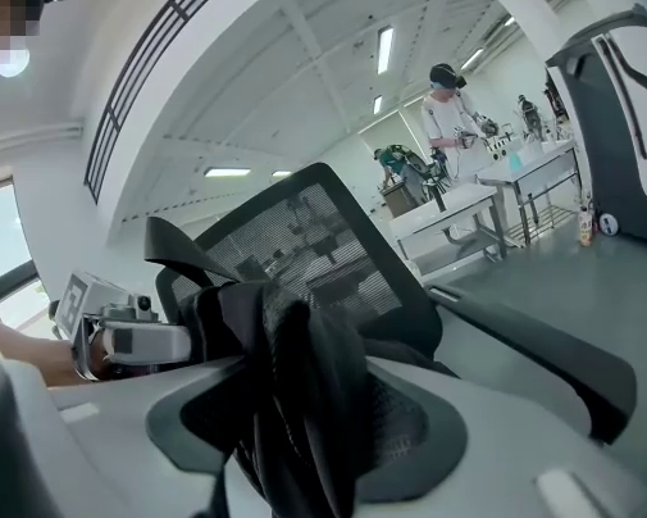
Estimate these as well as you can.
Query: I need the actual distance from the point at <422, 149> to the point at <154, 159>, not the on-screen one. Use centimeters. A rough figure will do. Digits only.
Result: 702
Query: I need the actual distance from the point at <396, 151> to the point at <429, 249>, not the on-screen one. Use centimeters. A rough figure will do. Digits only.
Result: 248
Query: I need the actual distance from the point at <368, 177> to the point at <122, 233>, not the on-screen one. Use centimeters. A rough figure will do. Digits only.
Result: 668
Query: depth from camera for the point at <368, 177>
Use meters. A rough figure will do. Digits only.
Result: 6.15
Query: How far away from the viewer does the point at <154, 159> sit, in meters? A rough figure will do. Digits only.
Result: 1.89
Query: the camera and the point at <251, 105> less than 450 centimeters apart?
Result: Yes.
